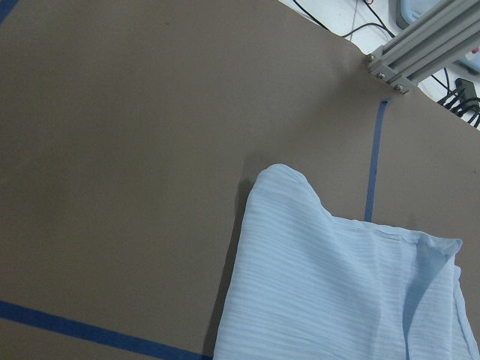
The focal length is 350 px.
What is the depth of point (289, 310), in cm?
31.4
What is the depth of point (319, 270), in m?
0.340
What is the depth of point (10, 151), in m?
0.259
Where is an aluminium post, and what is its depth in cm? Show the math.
Position in the image: (420, 53)
Edges: (416, 22), (444, 66)
Span in the image = sqrt((444 - 416)**2 + (66 - 22)**2) = 52 px
Actual span ~ 6.3 cm
Distance from the camera = focal length * actual span / span in the image = 350 * 6.3 / 52 = 42.4 cm
